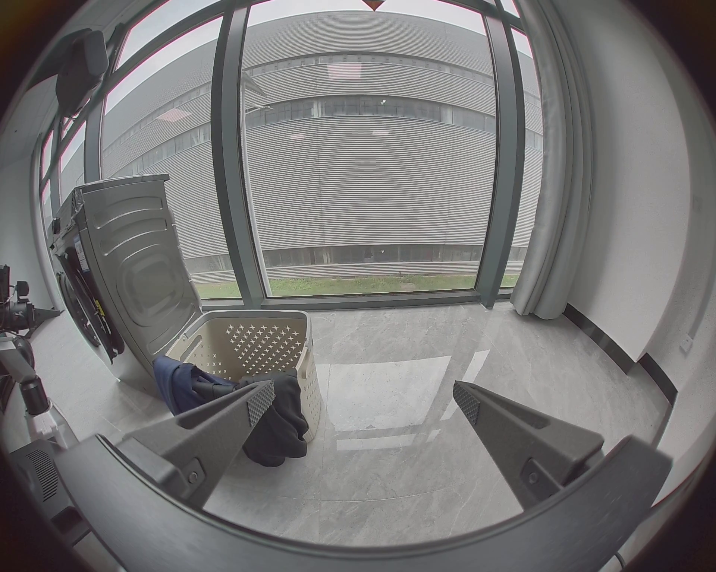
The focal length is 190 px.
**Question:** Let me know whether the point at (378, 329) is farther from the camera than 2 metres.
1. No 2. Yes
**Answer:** 1. No

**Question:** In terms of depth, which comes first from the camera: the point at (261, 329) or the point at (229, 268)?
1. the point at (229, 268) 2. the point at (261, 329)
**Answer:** 2. the point at (261, 329)

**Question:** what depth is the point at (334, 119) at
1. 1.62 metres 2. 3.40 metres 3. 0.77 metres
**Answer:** 3. 0.77 metres

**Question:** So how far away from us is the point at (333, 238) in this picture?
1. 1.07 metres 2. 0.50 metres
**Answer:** 1. 1.07 metres

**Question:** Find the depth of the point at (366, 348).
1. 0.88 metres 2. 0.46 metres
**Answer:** 1. 0.88 metres

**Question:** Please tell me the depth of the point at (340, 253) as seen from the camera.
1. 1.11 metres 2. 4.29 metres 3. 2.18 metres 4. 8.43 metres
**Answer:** 1. 1.11 metres

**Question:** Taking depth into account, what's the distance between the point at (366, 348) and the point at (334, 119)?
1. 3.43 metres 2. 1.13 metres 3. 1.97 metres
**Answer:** 2. 1.13 metres

